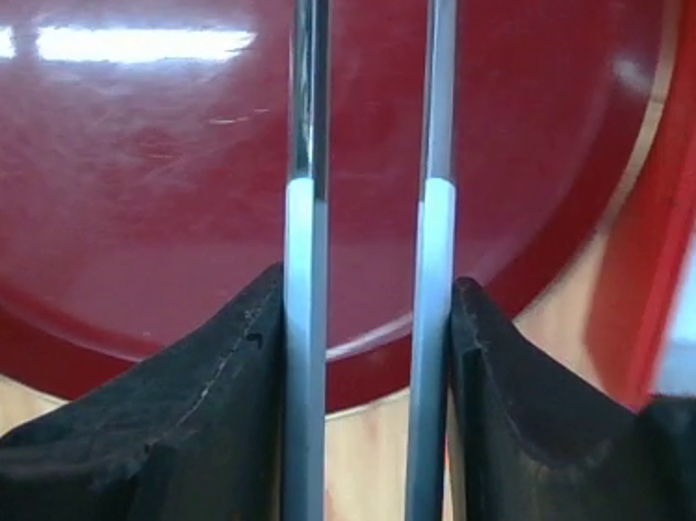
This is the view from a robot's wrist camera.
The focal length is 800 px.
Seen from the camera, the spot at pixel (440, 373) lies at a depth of 12.4 centimetres.
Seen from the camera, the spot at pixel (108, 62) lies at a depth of 27.5 centimetres.
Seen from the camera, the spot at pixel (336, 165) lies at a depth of 29.0 centimetres.
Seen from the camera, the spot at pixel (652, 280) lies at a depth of 25.6 centimetres.
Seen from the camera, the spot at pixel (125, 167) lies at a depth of 29.2 centimetres.
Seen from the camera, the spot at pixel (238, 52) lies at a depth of 27.2 centimetres.
